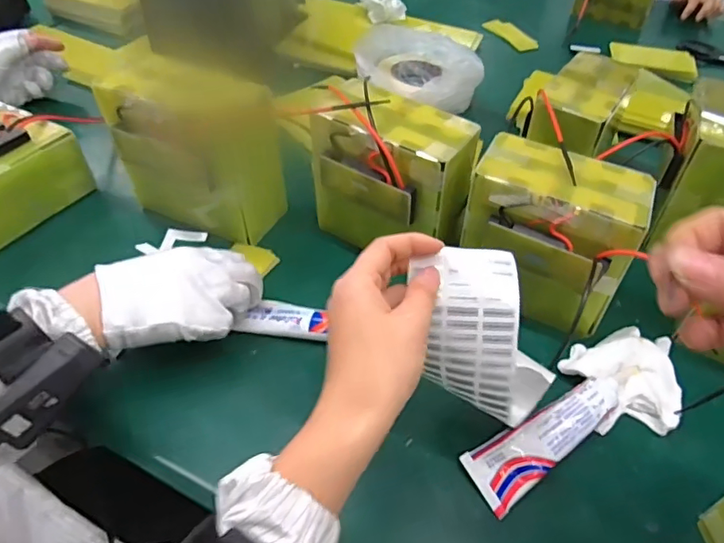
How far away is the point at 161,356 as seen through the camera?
1.550 feet

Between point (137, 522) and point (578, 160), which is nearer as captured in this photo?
point (578, 160)

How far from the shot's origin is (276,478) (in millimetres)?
247

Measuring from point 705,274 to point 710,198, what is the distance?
365mm

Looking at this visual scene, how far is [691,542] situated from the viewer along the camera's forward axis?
34.6cm

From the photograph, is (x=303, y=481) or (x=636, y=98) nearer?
(x=303, y=481)

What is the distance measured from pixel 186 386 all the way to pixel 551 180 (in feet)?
1.113

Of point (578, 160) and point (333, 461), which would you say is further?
point (578, 160)

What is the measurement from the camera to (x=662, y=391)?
405 millimetres

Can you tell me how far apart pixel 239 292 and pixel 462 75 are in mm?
456

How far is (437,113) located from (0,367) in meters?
0.373

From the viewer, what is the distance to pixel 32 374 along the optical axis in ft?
1.181

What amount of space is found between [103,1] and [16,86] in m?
0.345

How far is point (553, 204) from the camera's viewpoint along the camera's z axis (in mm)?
384

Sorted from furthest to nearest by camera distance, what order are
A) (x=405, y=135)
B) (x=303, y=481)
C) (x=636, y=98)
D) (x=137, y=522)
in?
(x=636, y=98)
(x=137, y=522)
(x=405, y=135)
(x=303, y=481)

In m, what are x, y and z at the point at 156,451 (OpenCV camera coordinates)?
(-0.145, 0.130, 0.405)

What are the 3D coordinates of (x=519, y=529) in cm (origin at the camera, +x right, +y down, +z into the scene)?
(11.3, 18.2, 35.9)

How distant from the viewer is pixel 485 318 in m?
0.316

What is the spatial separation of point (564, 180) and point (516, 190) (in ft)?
0.135

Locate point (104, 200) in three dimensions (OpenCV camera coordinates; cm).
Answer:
(-27.3, -7.8, 61.0)

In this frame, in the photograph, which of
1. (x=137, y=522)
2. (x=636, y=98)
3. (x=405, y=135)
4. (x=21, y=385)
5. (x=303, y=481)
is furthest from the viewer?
(x=636, y=98)

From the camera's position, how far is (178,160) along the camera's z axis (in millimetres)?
514

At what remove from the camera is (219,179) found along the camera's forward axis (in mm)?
516
